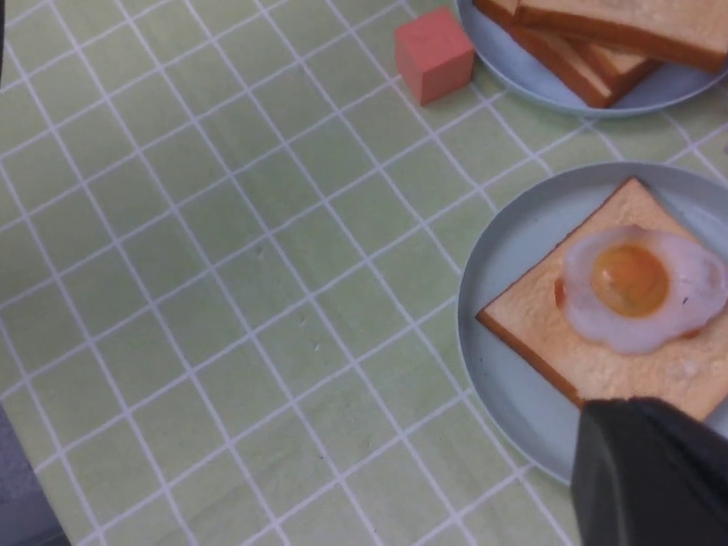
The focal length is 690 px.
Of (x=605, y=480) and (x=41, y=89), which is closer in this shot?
(x=605, y=480)

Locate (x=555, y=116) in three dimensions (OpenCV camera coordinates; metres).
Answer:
(0.117, -0.096, 0.426)

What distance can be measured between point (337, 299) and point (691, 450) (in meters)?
0.305

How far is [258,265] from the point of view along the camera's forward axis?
0.403 metres

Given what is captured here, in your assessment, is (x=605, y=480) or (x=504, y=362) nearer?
(x=605, y=480)

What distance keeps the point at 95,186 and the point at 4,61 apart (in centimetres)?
12.3

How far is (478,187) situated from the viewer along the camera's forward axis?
0.413 m

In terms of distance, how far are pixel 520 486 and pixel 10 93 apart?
40.2 cm

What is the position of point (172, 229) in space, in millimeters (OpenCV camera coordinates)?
(-116, -26, 415)

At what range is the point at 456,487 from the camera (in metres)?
0.353

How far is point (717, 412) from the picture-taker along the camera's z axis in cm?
35.6

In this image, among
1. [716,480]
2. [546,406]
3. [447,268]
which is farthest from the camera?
[447,268]

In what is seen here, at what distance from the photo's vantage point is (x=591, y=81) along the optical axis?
1.331 feet

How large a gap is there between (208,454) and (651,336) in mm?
239

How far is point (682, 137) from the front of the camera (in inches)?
16.35

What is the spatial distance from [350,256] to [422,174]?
0.224 feet

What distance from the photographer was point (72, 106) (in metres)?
0.451

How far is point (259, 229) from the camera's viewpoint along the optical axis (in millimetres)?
411

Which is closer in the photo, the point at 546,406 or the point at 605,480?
the point at 605,480

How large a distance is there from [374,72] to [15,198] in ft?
0.786

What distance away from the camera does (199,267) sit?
40.5cm

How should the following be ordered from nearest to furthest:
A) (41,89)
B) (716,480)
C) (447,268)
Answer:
(716,480) < (447,268) < (41,89)

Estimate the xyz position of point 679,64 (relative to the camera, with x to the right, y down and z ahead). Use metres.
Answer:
(0.191, -0.126, 0.425)
